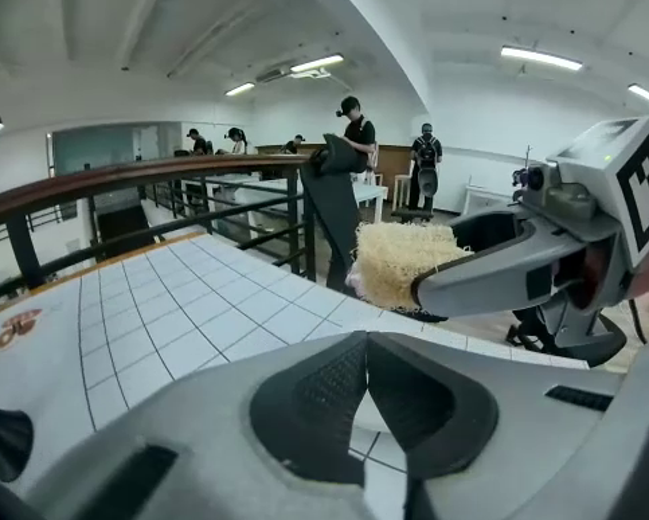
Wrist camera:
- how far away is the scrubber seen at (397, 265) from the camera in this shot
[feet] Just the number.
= 0.4
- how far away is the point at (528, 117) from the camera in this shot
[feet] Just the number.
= 5.8
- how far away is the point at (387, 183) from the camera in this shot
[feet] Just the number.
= 11.1
